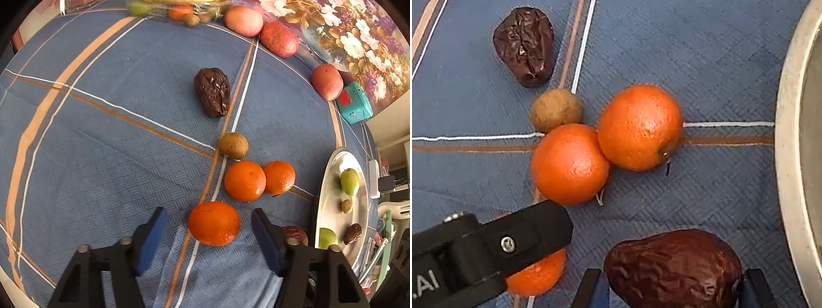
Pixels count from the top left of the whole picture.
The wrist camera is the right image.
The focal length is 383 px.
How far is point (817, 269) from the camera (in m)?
0.102
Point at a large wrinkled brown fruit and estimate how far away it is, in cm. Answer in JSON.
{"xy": [675, 280], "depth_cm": 10.6}
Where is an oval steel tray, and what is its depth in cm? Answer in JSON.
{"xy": [803, 103], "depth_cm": 12.1}
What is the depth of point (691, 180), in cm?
16.0
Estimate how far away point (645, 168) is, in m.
0.156
